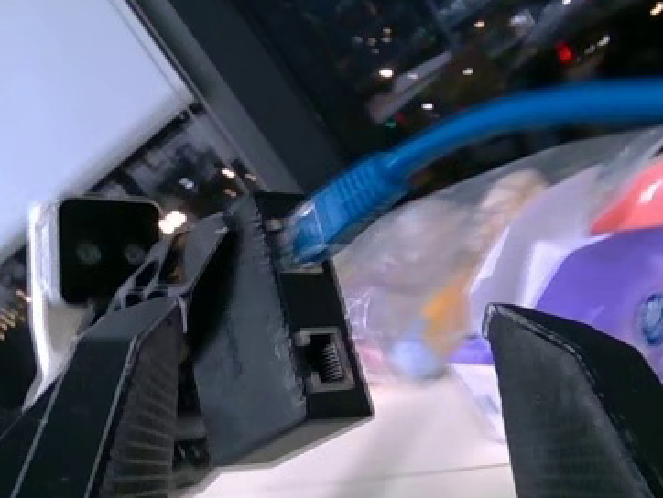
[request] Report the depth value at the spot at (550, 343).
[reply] 84 mm
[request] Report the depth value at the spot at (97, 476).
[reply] 60 mm
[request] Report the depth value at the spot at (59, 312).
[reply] 216 mm
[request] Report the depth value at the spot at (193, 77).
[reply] 923 mm
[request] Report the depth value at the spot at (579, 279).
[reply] 396 mm
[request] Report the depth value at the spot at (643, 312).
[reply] 372 mm
